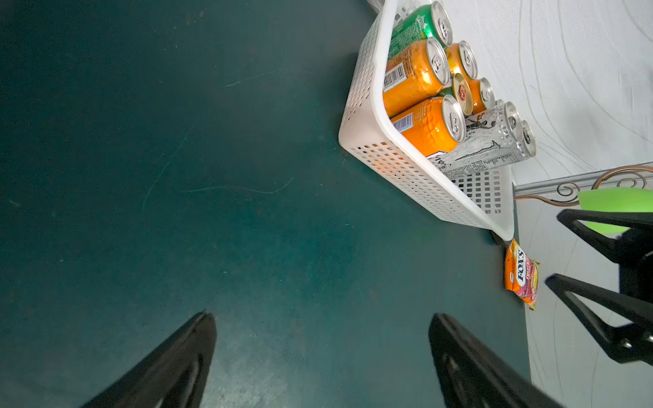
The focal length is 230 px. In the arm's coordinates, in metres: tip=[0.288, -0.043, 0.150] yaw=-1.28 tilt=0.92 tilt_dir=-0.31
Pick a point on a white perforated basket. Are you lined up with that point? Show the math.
White perforated basket: at (436, 191)
Going straight down, the gripper lands at: (229, 290)
Error right in the picture ≈ 0.245 m
Error up in the picture ≈ 0.110 m
Picture right, in the arm's axes = (cos(yaw), sin(yaw)) = (cos(-1.28), sin(-1.28)) = (0.287, -0.958)
Picture up, in the arm's axes = (-sin(yaw), cos(yaw)) = (0.958, 0.287)
Move = error right × picture right + error up × picture up = 0.245 × (0.287, -0.958) + 0.110 × (0.958, 0.287) = (0.176, -0.203) m
New position = tip + move = (0.288, -0.043) + (0.176, -0.203) = (0.464, -0.246) m
Distance to move = √(0.176² + (-0.203)²) = 0.269 m
Lined up (within 0.02 m)? 0.269 ≥ 0.02, so no
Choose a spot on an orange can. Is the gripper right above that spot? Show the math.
Orange can: at (418, 75)
Going straight down, the gripper lands at: (229, 290)
Error right in the picture ≈ 0.156 m
Error up in the picture ≈ 0.215 m
Picture right, in the arm's axes = (cos(yaw), sin(yaw)) = (cos(-1.28), sin(-1.28)) = (0.287, -0.958)
Picture up, in the arm's axes = (-sin(yaw), cos(yaw)) = (0.958, 0.287)
Move = error right × picture right + error up × picture up = 0.156 × (0.287, -0.958) + 0.215 × (0.958, 0.287) = (0.251, -0.088) m
New position = tip + move = (0.288, -0.043) + (0.251, -0.088) = (0.539, -0.131) m
Distance to move = √(0.251² + (-0.088)²) = 0.266 m
Lined up (within 0.02 m)? 0.266 ≥ 0.02, so no
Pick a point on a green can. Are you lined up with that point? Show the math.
Green can: at (427, 23)
Going straight down, the gripper lands at: (229, 290)
Error right in the picture ≈ 0.173 m
Error up in the picture ≈ 0.288 m
Picture right, in the arm's axes = (cos(yaw), sin(yaw)) = (cos(-1.28), sin(-1.28)) = (0.287, -0.958)
Picture up, in the arm's axes = (-sin(yaw), cos(yaw)) = (0.958, 0.287)
Move = error right × picture right + error up × picture up = 0.173 × (0.287, -0.958) + 0.288 × (0.958, 0.287) = (0.326, -0.083) m
New position = tip + move = (0.288, -0.043) + (0.326, -0.083) = (0.614, -0.126) m
Distance to move = √(0.326² + (-0.083)²) = 0.336 m
Lined up (within 0.02 m)? 0.336 ≥ 0.02, so no
